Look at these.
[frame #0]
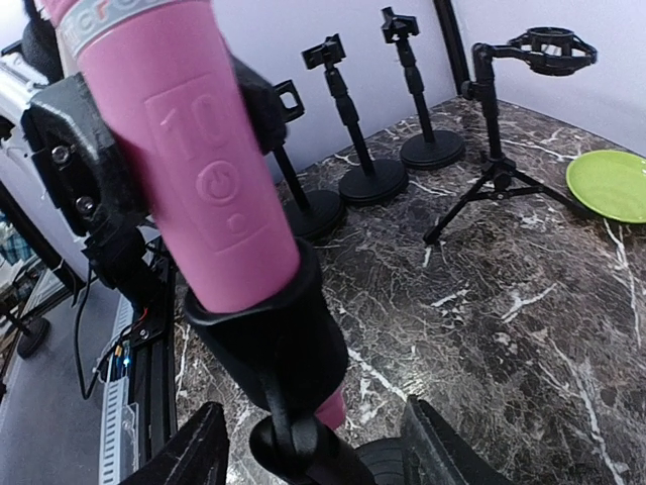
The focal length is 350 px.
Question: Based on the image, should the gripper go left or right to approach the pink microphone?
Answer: left

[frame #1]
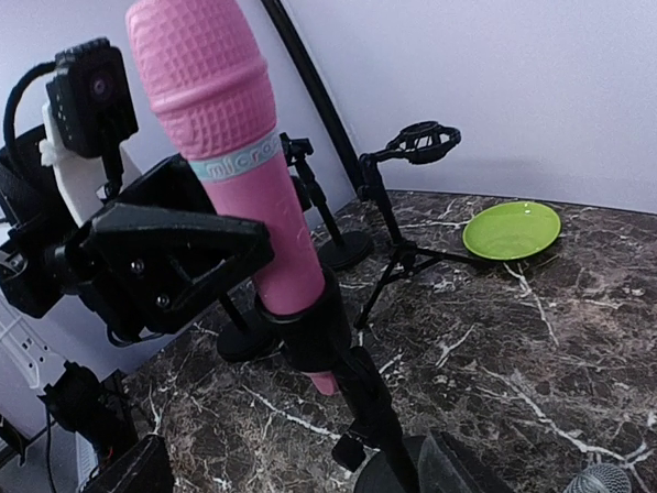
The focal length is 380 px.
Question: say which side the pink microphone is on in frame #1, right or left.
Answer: left

